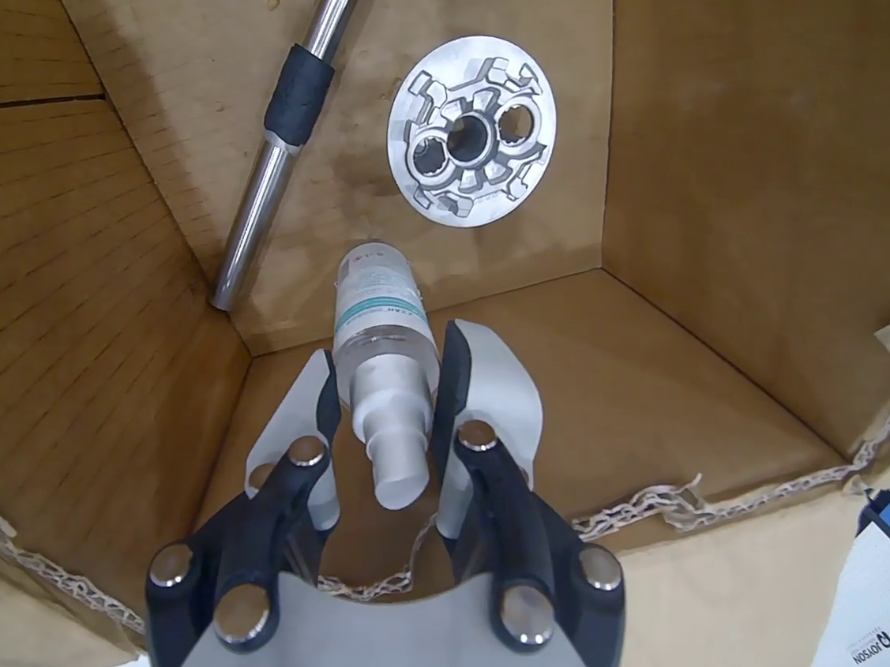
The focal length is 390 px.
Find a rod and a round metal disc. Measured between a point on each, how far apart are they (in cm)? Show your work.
Rod: pixel (298, 97), depth ≈ 16.3 cm
Round metal disc: pixel (474, 114), depth ≈ 18.2 cm
Difference across the image ≈ 8.1 cm
Depth difference = 18.2 - 16.3 = 1.9 cm
Distance = √(difference across the image² + depth difference²) = √(8.1² + 1.9²) = 8.3 cm
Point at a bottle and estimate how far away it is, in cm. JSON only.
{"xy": [390, 375], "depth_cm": 10.9}
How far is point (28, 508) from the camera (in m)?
0.104
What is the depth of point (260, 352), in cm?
24.8
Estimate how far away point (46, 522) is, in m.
0.108
